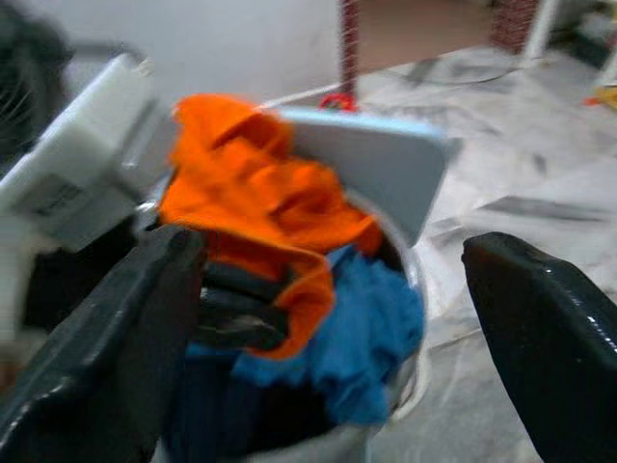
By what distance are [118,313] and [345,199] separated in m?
0.340

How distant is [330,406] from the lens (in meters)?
0.283

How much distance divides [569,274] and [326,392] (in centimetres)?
24.0

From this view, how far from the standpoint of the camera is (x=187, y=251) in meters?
0.086

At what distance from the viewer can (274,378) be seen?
0.913 ft

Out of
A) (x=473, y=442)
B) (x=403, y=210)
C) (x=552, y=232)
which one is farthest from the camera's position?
(x=552, y=232)

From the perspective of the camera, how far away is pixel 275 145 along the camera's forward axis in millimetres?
338

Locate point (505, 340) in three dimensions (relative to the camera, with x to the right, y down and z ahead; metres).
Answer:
(0.043, 0.024, 0.084)

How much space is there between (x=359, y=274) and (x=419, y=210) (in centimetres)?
18.4

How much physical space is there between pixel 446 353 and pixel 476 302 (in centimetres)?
86.5

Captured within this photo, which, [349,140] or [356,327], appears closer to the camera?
[356,327]

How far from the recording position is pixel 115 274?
0.233ft

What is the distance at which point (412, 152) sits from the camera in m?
0.430

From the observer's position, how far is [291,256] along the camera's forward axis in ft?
0.842

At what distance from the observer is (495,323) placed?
0.088 metres

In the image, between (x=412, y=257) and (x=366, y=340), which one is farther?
(x=412, y=257)

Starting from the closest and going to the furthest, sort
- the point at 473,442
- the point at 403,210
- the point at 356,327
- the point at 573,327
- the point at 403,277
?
the point at 573,327, the point at 356,327, the point at 403,277, the point at 403,210, the point at 473,442

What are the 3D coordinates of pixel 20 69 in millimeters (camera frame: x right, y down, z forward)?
(-336, -188, 459)

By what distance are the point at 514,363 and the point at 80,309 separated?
8.3 centimetres

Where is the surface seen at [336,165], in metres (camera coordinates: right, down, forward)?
(0.035, -0.076, 0.463)

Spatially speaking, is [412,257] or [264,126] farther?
[412,257]

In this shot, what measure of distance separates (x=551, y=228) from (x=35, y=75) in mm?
1189

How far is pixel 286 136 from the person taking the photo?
350 mm
